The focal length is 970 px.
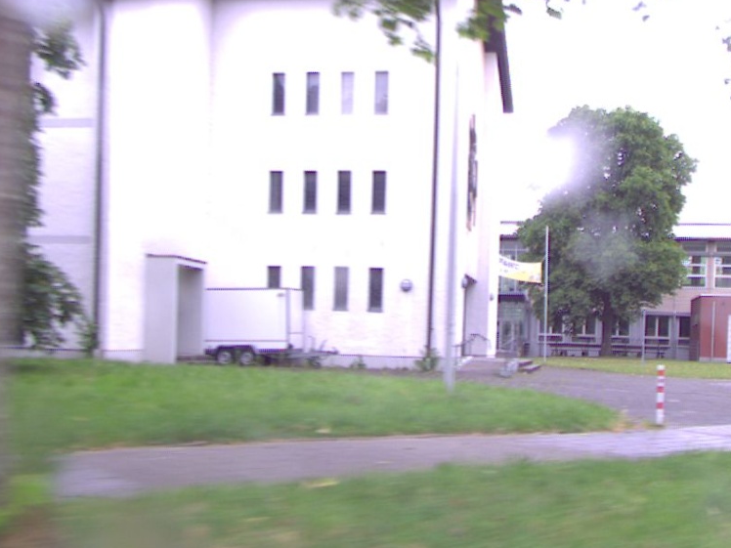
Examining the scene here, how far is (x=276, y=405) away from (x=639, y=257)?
4411cm

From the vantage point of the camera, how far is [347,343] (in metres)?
30.6

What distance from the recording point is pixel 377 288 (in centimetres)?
3068

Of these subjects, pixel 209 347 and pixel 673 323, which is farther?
pixel 673 323

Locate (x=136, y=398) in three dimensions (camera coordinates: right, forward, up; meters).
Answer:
(-3.15, 13.52, -1.66)

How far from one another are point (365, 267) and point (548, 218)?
28.3m

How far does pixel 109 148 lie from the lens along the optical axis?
2585cm

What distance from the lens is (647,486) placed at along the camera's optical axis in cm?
757

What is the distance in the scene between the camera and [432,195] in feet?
99.3

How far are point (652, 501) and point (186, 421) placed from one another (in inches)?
206

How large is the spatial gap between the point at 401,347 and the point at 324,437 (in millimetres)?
19489

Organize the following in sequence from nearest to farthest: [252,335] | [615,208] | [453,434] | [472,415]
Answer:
[453,434], [472,415], [252,335], [615,208]

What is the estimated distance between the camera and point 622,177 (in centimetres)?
5624

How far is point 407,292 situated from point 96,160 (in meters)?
9.91

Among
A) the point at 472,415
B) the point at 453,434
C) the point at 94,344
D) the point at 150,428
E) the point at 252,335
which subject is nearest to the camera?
the point at 150,428

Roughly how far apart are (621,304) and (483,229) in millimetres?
16453

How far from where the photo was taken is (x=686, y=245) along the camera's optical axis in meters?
64.9

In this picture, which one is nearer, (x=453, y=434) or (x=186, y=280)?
(x=453, y=434)

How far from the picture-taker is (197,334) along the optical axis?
29.4 meters

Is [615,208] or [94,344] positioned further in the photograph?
[615,208]

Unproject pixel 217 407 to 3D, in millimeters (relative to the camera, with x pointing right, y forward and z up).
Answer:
(-1882, 12476, -1656)

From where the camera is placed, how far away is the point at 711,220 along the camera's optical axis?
6927 cm

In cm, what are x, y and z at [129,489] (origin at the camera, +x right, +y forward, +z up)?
(-151, 626, -134)
